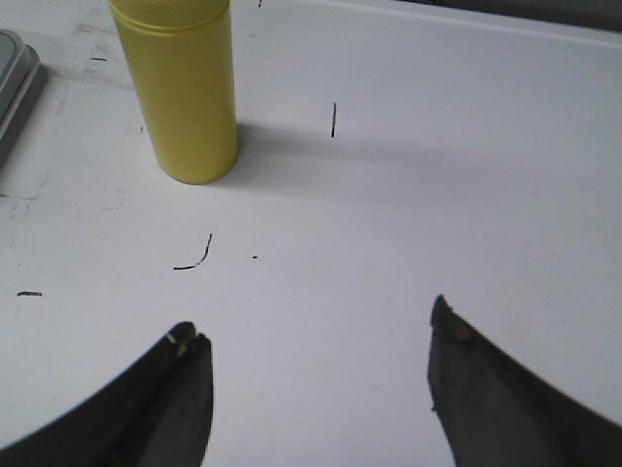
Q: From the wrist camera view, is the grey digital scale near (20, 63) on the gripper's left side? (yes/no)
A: Yes
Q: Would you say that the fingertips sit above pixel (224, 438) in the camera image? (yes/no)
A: Yes
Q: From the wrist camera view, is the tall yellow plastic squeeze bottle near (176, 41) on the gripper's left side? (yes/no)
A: Yes
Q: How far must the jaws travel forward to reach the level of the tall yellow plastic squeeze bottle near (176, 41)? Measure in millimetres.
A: 168mm
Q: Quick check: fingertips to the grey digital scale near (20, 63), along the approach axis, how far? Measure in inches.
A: 11.1in
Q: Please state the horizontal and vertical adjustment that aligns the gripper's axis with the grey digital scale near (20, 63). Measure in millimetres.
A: 221mm left / 55mm up
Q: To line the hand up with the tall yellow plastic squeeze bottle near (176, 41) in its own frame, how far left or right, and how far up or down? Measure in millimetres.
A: 73mm left / 71mm up
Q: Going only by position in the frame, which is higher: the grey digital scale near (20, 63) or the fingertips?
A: The grey digital scale near (20, 63)
